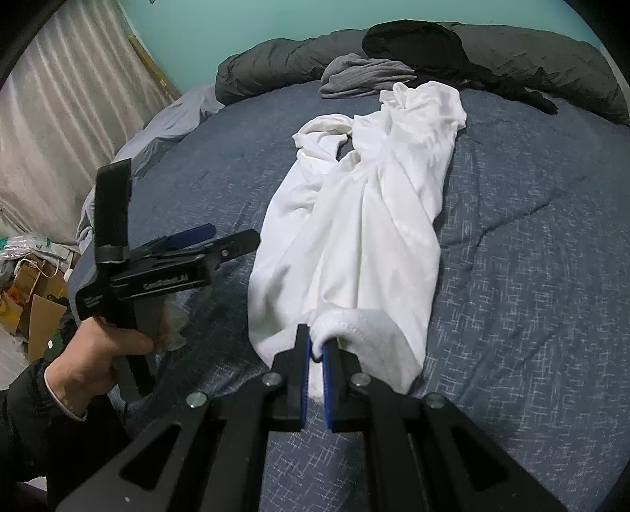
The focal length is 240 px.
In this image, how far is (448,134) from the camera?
0.295 meters

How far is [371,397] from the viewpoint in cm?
7.0

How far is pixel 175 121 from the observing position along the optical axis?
907 millimetres

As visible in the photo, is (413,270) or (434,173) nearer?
(413,270)

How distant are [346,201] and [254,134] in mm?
462

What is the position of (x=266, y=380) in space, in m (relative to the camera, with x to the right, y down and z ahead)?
(-0.018, 0.039, 0.079)

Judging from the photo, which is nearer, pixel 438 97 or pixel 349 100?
pixel 438 97

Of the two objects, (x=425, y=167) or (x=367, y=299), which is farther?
(x=425, y=167)

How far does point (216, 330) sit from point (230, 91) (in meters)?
1.107

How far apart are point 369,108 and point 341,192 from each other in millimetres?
362

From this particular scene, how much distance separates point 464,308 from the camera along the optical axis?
0.601 ft

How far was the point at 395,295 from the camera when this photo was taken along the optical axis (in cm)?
18.5

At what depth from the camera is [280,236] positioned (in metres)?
0.271

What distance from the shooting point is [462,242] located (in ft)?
0.693

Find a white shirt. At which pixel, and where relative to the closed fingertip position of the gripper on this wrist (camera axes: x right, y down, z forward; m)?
(354,220), offset (0.032, -0.081, 0.077)

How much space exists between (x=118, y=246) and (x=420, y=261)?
0.764 ft

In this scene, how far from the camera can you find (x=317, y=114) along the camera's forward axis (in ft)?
1.622

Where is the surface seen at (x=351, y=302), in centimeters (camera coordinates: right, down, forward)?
(2.7, 2.3, 18.2)
